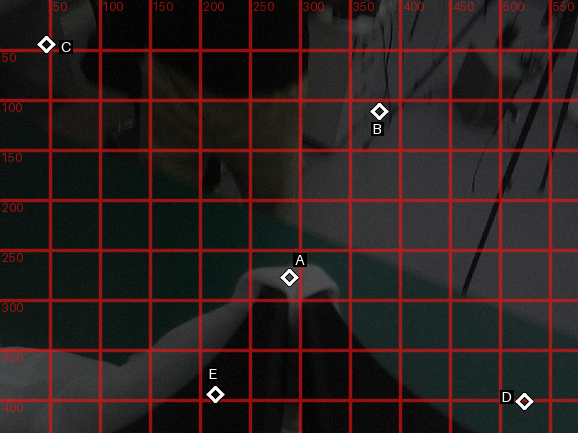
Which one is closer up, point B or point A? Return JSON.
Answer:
{"answer": "point A"}
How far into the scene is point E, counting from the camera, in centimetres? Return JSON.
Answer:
{"answer_cm": 6.9}
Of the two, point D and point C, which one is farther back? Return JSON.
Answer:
{"answer": "point C"}
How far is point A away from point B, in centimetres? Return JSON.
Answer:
{"answer_cm": 229.9}
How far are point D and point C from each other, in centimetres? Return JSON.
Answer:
{"answer_cm": 212.0}
